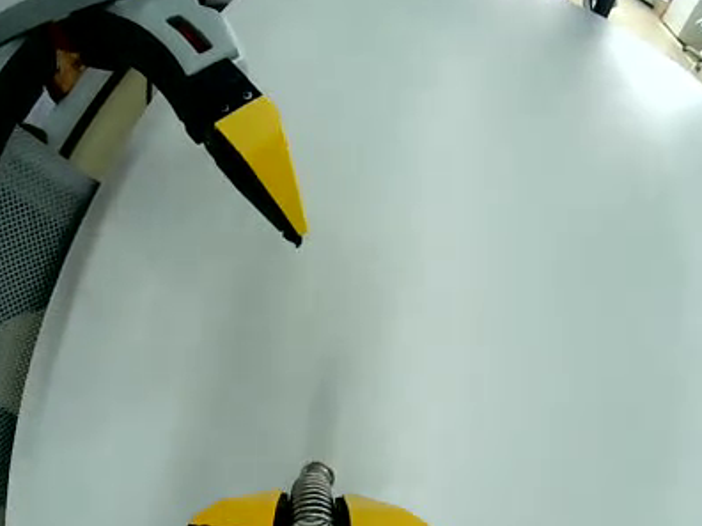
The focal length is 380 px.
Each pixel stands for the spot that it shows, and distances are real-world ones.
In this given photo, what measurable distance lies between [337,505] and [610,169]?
1.023 feet

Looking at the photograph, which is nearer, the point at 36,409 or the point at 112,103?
the point at 36,409

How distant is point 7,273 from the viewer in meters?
0.18

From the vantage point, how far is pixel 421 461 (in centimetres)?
16.8

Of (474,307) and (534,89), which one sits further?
(534,89)

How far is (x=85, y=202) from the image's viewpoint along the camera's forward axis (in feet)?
0.76

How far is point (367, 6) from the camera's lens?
326mm

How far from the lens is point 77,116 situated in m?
1.08

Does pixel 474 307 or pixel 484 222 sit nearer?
pixel 474 307

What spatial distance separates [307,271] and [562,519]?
210mm

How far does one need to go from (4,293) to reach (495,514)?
34.4 centimetres

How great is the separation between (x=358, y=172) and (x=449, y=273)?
0.08m

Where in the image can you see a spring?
(311, 496)

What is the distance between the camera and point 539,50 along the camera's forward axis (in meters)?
0.31

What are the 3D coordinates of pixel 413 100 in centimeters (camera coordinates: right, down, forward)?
(5.0, -12.4, 26.4)

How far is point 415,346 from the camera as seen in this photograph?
19.2cm

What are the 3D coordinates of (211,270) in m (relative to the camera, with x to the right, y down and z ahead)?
(-0.079, 0.003, 0.205)

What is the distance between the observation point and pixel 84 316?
19.1 centimetres
